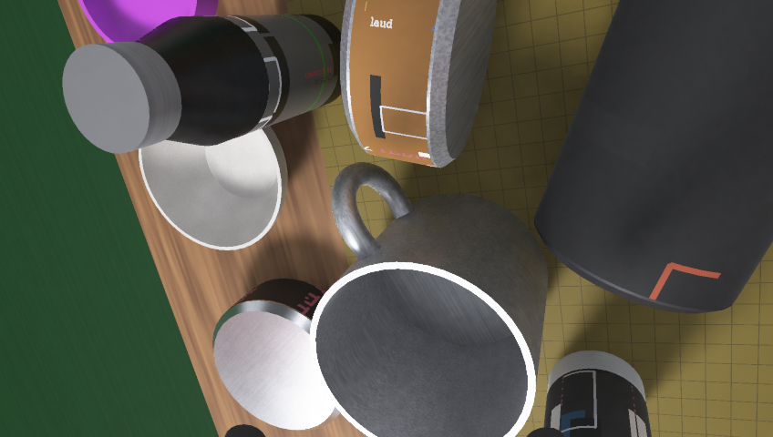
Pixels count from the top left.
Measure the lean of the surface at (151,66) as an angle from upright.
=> 0°
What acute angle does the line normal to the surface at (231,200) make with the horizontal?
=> 45°
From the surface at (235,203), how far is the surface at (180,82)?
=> 14.5 cm
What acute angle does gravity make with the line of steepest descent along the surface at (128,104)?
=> 90°
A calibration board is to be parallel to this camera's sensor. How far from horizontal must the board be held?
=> 29°
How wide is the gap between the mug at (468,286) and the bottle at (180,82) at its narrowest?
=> 3.1 cm
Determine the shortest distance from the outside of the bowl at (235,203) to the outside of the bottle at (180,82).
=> 0.5 cm
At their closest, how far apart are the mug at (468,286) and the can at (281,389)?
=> 2.4 cm
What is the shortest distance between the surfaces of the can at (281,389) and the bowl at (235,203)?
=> 3.0 cm
